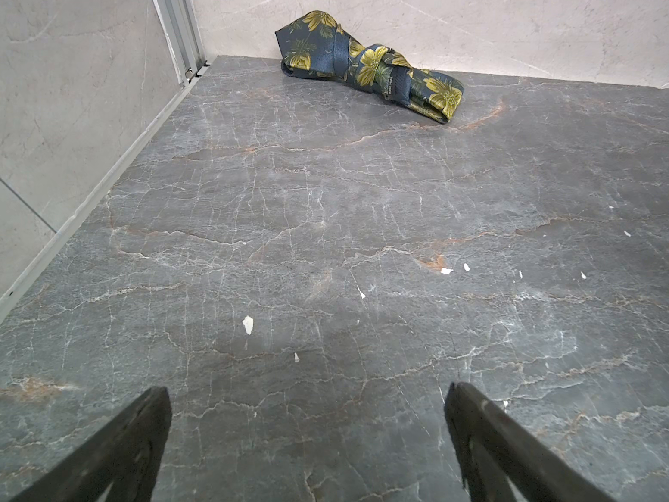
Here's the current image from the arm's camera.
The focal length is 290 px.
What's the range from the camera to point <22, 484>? 12.2 centimeters
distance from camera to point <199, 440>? 13.7 centimeters
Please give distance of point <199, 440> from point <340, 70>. 32.1 centimeters
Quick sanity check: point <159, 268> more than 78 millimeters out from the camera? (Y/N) Y
